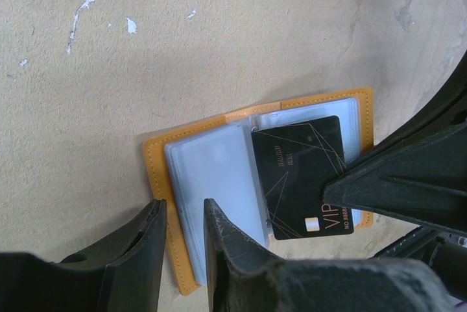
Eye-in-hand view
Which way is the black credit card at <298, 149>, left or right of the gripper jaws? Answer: right
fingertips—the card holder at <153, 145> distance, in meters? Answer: 0.037
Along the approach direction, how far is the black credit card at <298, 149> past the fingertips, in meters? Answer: 0.043
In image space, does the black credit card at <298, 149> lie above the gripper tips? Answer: yes
